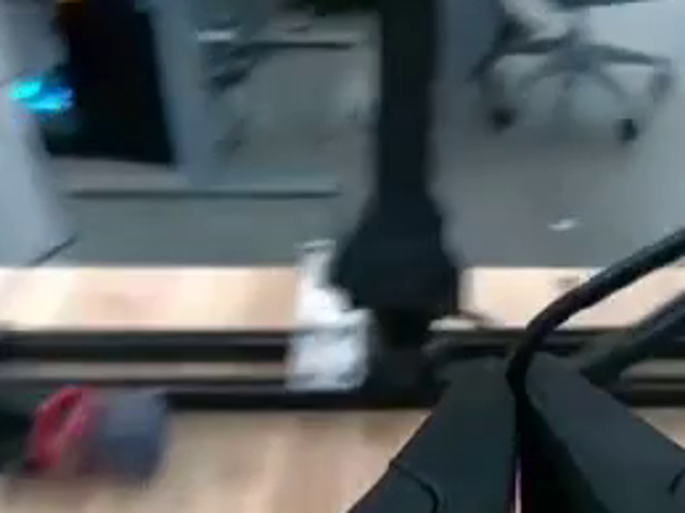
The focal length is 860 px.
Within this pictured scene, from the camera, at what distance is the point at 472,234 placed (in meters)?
2.162

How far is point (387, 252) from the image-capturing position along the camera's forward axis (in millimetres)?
586

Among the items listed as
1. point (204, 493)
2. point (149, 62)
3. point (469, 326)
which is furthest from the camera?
point (149, 62)

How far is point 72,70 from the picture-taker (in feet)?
7.697

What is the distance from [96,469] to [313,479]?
0.154 m

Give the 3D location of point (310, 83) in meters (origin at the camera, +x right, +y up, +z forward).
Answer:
(-0.097, 0.569, 2.830)

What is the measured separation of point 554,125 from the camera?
2.605 meters

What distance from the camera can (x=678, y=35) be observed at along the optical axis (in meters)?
3.145

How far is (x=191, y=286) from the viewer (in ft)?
2.575

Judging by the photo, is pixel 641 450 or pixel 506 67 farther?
pixel 506 67

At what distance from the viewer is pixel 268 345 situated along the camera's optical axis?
0.705m

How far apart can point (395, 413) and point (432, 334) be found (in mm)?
67

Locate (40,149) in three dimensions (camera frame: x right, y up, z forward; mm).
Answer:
(-850, 307, 2527)

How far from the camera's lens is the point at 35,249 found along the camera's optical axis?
7.053 feet

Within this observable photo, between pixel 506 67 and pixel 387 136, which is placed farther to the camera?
pixel 506 67

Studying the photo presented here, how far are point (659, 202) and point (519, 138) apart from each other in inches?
19.01

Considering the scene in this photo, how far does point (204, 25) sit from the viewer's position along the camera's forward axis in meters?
2.233

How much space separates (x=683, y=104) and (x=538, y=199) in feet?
2.588

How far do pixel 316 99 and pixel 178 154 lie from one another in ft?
1.850

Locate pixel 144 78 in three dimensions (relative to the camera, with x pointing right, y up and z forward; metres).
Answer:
(-0.511, 0.468, 2.290)

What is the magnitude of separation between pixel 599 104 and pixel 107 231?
1.563 metres

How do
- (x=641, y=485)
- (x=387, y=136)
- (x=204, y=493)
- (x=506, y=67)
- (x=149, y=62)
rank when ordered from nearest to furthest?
(x=641, y=485) → (x=387, y=136) → (x=204, y=493) → (x=149, y=62) → (x=506, y=67)

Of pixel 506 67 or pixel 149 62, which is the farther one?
pixel 506 67
